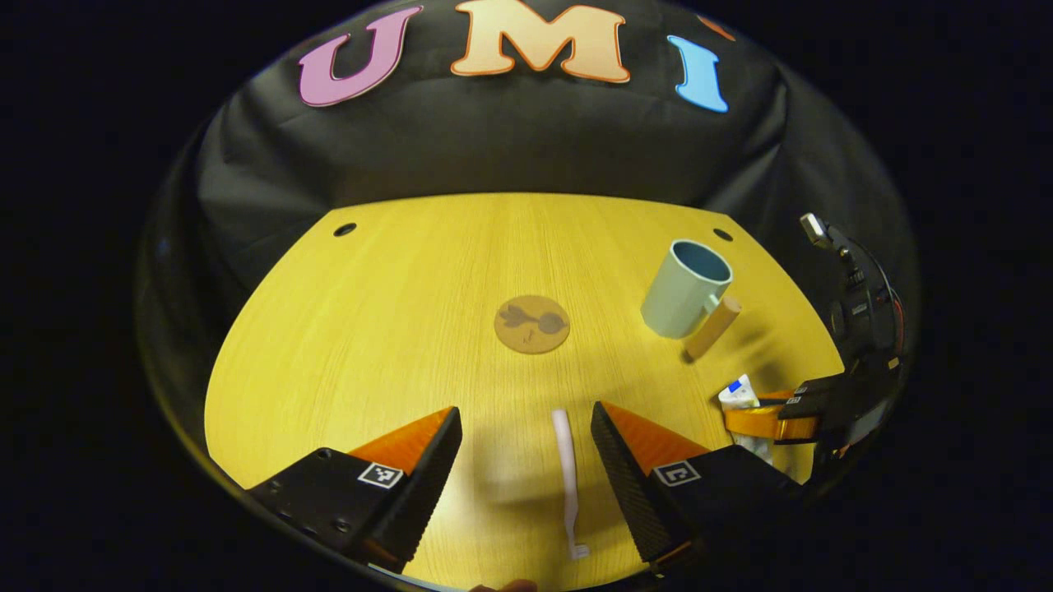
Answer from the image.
Ignore everything else; how wide is the coaster, in millimeters? Roughly 77 millimeters.
what is distance between the coaster at (531, 321) and the cup at (693, 280)
Report lengths in millimeters. approx 166 millimeters
Which sits further from the lens, the cup or the coaster? It would be the coaster.
